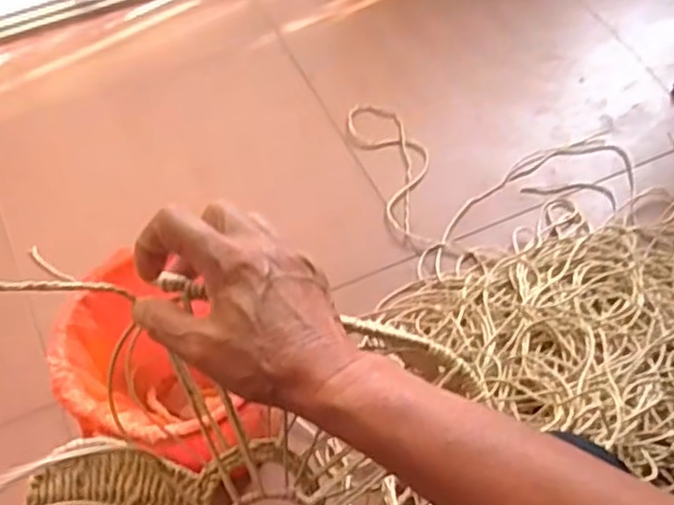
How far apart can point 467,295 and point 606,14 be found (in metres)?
0.732

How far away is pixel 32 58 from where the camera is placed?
1.470m

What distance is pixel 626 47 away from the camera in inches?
53.32

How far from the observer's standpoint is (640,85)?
129.3 cm

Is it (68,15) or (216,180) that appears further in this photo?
(68,15)

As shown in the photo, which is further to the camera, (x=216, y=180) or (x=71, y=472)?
(x=216, y=180)

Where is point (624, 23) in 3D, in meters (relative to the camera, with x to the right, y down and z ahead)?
(0.552, -0.427, 1.403)

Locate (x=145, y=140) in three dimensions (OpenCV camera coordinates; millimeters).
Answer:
(-340, -188, 1318)

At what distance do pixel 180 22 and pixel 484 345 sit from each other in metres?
0.932

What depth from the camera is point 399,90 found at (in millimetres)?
1336

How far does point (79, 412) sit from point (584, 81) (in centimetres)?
105.5

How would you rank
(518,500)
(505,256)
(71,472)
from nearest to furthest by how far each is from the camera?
(518,500) → (71,472) → (505,256)

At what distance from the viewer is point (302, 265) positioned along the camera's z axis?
0.425 meters

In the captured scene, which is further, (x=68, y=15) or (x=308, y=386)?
(x=68, y=15)

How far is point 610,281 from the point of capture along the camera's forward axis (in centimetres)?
101.6

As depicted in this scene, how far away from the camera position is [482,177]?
1.206 metres

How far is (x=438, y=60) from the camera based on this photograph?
4.564 feet

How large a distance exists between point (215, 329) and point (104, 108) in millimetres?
1089

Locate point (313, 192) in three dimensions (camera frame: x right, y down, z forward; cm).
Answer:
(-3.9, -9.4, 123.5)

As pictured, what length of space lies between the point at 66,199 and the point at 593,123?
92.6 cm

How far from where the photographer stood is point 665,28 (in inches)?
54.66

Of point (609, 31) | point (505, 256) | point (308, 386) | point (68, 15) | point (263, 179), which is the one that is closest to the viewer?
point (308, 386)

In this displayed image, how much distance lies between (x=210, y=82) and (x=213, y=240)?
3.396 feet
